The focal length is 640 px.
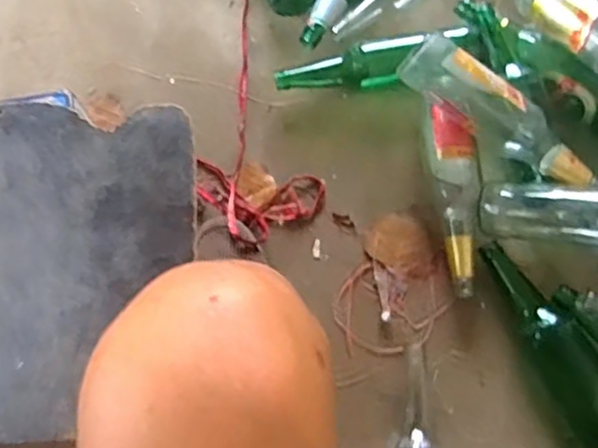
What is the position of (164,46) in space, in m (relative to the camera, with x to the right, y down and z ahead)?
(-0.188, -0.249, 0.852)

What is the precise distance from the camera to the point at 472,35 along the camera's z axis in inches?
32.72

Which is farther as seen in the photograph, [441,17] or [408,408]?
[441,17]

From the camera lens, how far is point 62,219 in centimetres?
55.9

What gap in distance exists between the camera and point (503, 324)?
0.796 metres

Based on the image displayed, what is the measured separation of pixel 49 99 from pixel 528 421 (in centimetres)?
63.1

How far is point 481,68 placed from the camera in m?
0.724

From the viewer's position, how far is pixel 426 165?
80.7cm

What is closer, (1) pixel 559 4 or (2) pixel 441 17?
(1) pixel 559 4

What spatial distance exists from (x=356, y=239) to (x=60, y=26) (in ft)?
1.650

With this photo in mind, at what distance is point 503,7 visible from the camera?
35.89 inches

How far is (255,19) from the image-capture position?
2.858 feet

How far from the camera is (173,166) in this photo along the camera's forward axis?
57.4cm

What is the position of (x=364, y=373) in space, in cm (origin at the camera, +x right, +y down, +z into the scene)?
(7.2, 16.8, 76.4)

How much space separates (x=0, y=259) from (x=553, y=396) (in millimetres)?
622

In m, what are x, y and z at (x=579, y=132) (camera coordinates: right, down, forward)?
(0.363, -0.123, 0.850)

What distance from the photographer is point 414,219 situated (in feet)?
2.660

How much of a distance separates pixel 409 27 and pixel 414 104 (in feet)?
0.384

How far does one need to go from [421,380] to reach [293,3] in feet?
1.659

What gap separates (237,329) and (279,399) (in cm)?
3.1
